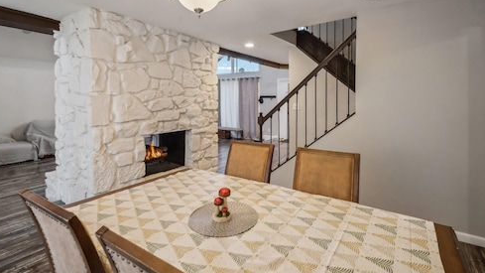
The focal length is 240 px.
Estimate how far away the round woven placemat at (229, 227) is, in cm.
119.4
